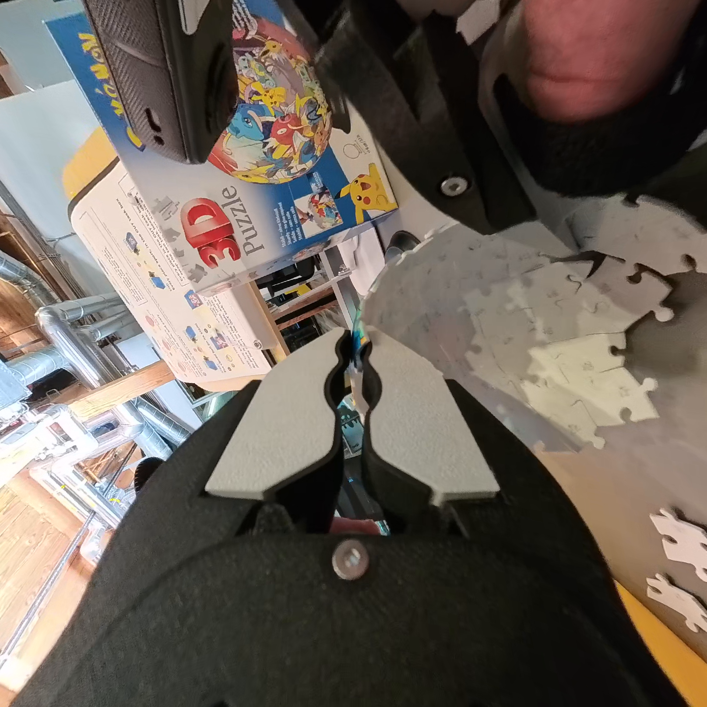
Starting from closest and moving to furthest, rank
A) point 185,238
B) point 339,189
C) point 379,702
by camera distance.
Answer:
point 379,702
point 185,238
point 339,189

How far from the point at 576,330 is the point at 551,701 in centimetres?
15.8

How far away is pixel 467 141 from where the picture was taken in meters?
0.063

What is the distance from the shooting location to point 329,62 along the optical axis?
0.175ft

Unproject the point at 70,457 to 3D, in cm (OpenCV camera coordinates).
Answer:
(-223.1, 82.0, 233.8)

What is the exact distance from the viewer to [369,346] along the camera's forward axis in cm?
11.2

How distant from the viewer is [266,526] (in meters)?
0.057

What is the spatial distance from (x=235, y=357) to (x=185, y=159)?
33.7cm

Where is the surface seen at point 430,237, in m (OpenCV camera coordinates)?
(0.036, -0.054, 0.138)

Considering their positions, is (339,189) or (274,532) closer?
(274,532)

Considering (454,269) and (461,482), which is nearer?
(461,482)

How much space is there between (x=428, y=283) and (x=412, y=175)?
0.313 feet

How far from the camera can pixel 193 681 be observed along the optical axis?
1.48 inches

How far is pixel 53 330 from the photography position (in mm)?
2458

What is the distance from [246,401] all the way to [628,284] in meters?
0.159

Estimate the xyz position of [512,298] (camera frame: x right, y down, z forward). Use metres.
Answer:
(0.088, -0.031, 0.164)

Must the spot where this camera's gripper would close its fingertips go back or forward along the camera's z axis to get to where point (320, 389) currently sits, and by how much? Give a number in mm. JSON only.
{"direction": "back", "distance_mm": 53}

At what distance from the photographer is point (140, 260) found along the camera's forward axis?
1.284 ft

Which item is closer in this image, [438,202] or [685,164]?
[438,202]

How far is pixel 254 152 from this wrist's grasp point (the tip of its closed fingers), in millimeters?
192

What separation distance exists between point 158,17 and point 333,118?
0.702ft

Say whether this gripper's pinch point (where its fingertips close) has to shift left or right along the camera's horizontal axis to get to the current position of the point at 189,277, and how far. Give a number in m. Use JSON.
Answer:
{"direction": "left", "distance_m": 0.130}

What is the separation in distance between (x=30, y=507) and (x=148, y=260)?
3.669 meters

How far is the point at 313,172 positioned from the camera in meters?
0.248

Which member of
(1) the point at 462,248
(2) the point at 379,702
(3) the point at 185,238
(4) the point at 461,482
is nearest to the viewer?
(2) the point at 379,702

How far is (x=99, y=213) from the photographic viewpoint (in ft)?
1.230

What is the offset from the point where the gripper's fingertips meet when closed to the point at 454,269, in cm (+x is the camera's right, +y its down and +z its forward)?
(5.3, -3.4, 1.3)
